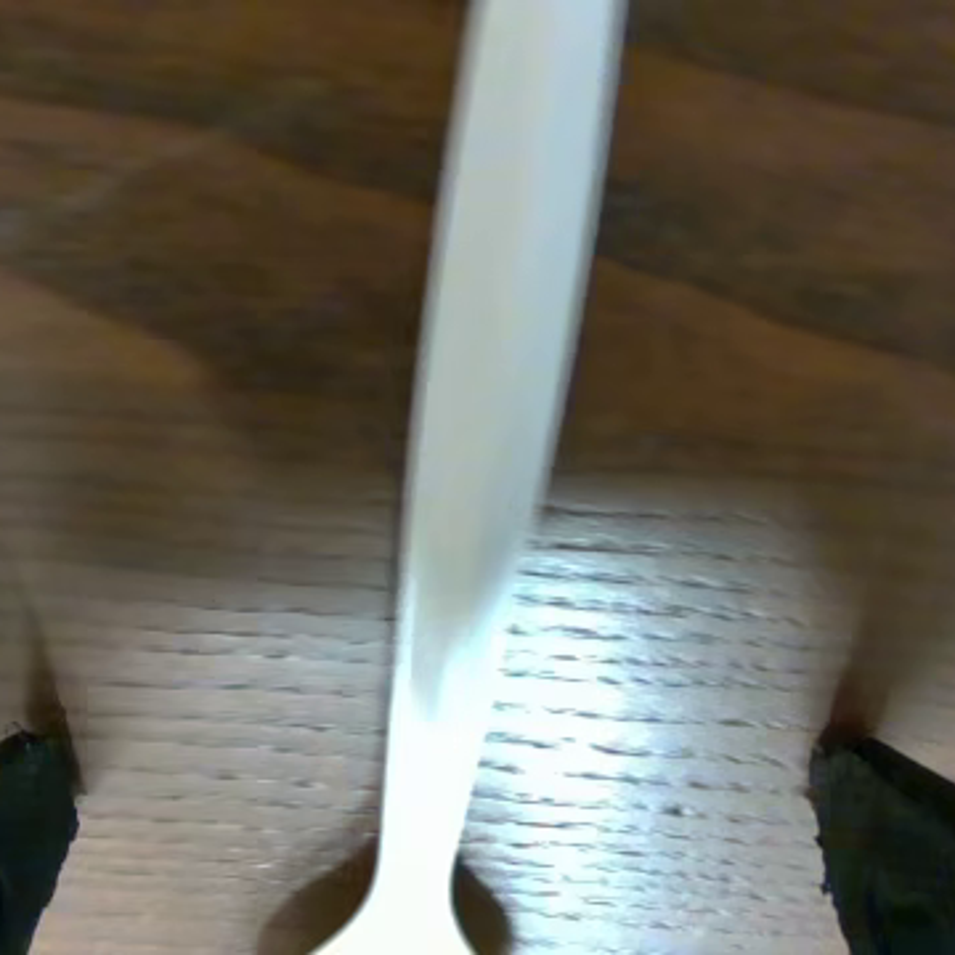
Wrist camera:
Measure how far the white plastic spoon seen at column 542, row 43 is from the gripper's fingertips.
Approximately 7.4 centimetres.
